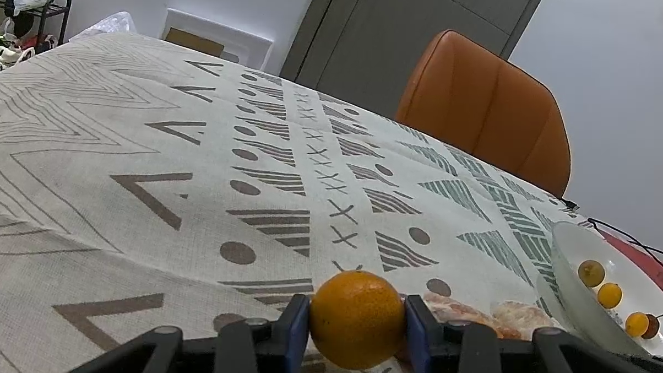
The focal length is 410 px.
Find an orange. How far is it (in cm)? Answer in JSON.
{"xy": [355, 317], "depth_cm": 13.1}
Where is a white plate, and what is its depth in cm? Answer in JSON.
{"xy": [575, 243], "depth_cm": 37.3}
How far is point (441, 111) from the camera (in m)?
0.744
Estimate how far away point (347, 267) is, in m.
0.232
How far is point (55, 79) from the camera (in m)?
0.244
